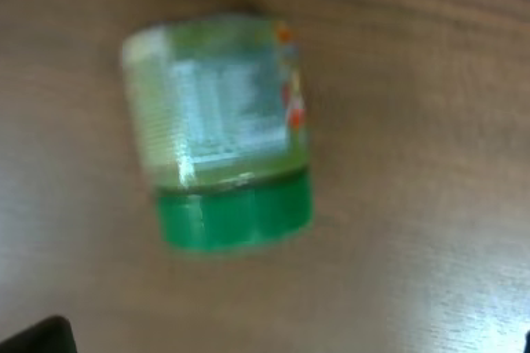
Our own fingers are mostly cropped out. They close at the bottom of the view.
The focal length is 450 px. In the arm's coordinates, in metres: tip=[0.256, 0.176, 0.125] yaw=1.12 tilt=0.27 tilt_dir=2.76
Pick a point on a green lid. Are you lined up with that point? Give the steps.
Green lid: at (241, 217)
Spot straight below the gripper: (299, 237)
Error right in the picture ≈ -0.021 m
Error up in the picture ≈ 0.010 m
Picture right, in the arm's axes = (cos(yaw), sin(yaw)) = (cos(1.12), sin(1.12)) = (0.436, 0.900)
Picture up, in the arm's axes = (-sin(yaw), cos(yaw)) = (-0.900, 0.436)
Move = error right · picture right + error up · picture up = -0.021 · (0.436, 0.900) + 0.010 · (-0.900, 0.436) = (-0.018, -0.015) m
New position = tip + move = (0.256, 0.176) + (-0.018, -0.015) = (0.238, 0.161) m
Distance to move = √((-0.018)² + (-0.015)²) = 0.023 m
Lined up (within 0.02 m)? 0.023 ≥ 0.02, so no
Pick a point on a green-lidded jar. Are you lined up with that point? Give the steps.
Green-lidded jar: at (211, 69)
Spot straight below the gripper: (299, 237)
Error right in the picture ≈ -0.031 m
Error up in the picture ≈ 0.063 m
Picture right, in the arm's axes = (cos(yaw), sin(yaw)) = (cos(1.12), sin(1.12)) = (0.436, 0.900)
Picture up, in the arm's axes = (-sin(yaw), cos(yaw)) = (-0.900, 0.436)
Move = error right · picture right + error up · picture up = -0.031 · (0.436, 0.900) + 0.063 · (-0.900, 0.436) = (-0.070, 0.000) m
New position = tip + move = (0.256, 0.176) + (-0.070, 0.000) = (0.186, 0.176) m
Distance to move = √((-0.070)² + 0.000²) = 0.070 m
Lined up (within 0.02 m)? 0.070 ≥ 0.02, so no
